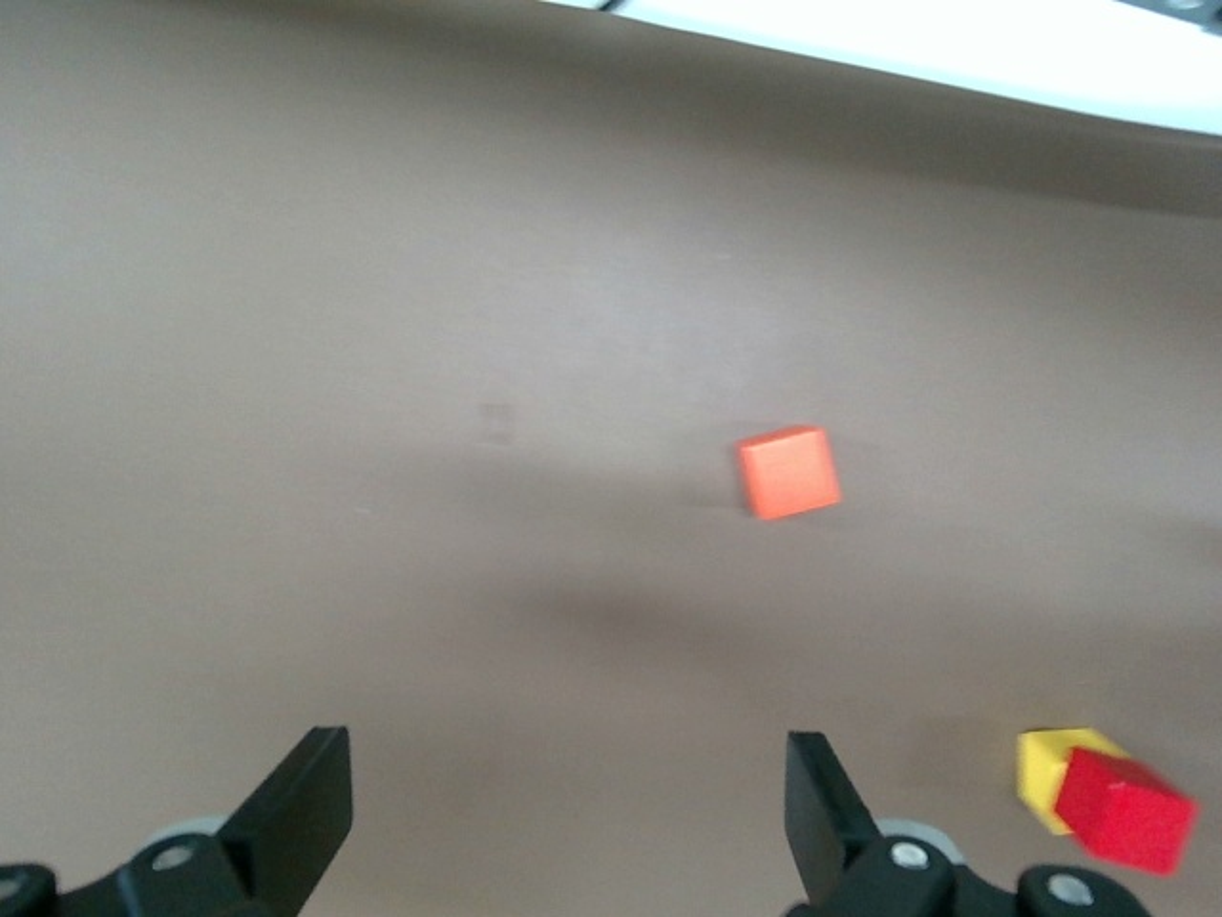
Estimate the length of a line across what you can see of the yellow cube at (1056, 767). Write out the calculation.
Real size ≈ 6.9 cm
Edges: (1028, 805), (1086, 728)
Size in the image = √((1086 - 1028)² + (805 - 728)²) = 96 px
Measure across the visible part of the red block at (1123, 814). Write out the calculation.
Real size ≈ 6.2 cm
Edges: (1110, 861), (1139, 764)
Size in the image = √((1139 - 1110)² + (861 - 764)²) = 101 px
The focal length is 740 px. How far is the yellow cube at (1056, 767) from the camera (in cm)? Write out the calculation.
Depth = focal length × real size / size in the image = 740 × 6.9 / 96 = 53.2 cm
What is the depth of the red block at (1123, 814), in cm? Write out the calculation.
Depth = focal length × real size / size in the image = 740 × 6.2 / 101 = 45.4 cm
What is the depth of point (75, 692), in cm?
55.0
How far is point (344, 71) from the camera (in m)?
0.501
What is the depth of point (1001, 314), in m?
0.503
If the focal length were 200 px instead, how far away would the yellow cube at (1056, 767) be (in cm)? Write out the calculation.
Depth = focal length × real size / size in the image = 200 × 6.9 / 96 = 14.4 cm
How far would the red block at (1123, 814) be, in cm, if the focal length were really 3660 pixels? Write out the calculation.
Depth = focal length × real size / size in the image = 3660 × 6.2 / 101 = 224.7 cm
